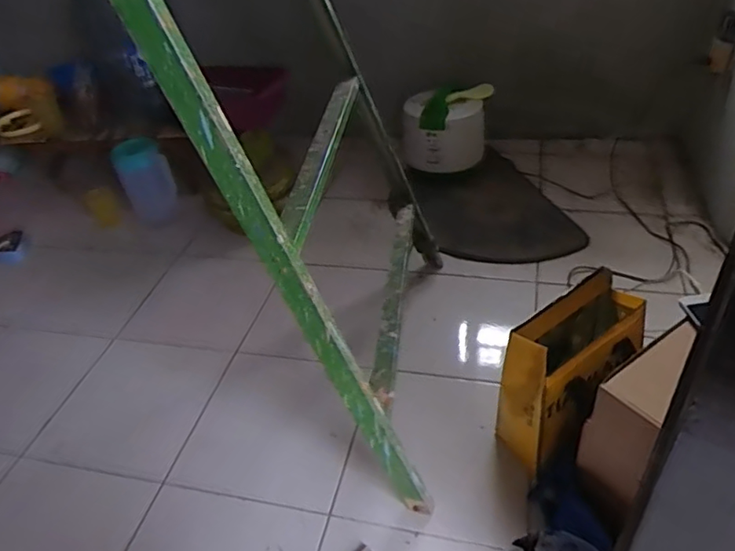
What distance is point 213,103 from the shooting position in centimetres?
53.0

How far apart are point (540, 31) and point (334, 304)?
1.21 metres

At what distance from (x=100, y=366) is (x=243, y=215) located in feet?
2.61

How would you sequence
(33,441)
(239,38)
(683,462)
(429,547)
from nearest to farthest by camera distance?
(683,462)
(429,547)
(33,441)
(239,38)

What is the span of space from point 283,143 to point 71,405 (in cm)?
74.8

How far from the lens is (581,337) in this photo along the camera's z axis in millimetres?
870

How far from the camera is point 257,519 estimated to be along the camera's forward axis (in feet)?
2.94

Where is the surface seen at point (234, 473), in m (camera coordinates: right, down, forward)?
(-0.231, 0.345, 0.967)

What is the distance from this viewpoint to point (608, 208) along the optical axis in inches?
55.10

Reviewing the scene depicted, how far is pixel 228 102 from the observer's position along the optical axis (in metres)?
1.30

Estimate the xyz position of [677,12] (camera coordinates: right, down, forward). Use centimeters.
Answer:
(91.7, -77.7, 163.3)

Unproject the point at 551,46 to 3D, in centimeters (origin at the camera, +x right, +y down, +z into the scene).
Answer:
(58.8, -73.0, 176.3)

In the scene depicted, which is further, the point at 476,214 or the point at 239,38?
the point at 476,214

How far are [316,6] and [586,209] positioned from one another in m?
0.86

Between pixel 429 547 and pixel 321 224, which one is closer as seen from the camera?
pixel 429 547

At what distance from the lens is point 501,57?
177.6 centimetres

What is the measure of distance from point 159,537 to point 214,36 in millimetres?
971

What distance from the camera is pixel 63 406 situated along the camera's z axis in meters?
1.12

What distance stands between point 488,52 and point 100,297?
1375 mm

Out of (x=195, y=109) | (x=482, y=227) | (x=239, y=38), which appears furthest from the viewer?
(x=482, y=227)

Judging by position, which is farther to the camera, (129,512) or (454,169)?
(454,169)

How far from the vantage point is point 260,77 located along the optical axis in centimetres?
132.0

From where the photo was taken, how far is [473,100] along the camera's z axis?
4.953ft
